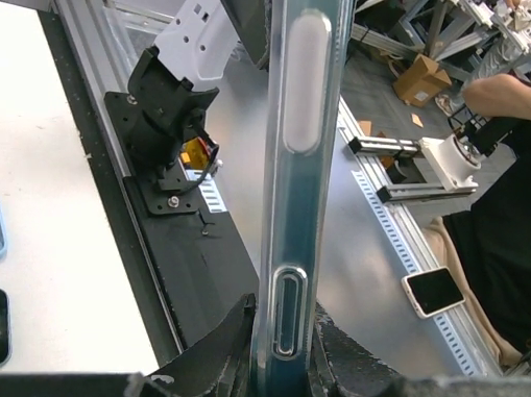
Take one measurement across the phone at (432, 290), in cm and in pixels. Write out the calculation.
Actual size ≈ 8.0 cm
Edges: (424, 271), (442, 312)
Size in pixels = √((442 − 424)² + (312 − 271)²) = 45 px
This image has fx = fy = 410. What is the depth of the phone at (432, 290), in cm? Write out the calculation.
Depth = focal length × actual size ÷ size in pixels = 410 × 8.0 ÷ 45 = 72.9 cm
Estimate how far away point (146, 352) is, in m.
0.404
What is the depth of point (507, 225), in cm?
87.9
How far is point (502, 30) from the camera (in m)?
2.846
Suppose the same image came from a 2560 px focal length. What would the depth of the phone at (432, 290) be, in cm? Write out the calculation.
Depth = focal length × actual size ÷ size in pixels = 2560 × 8.0 ÷ 45 = 455.1 cm
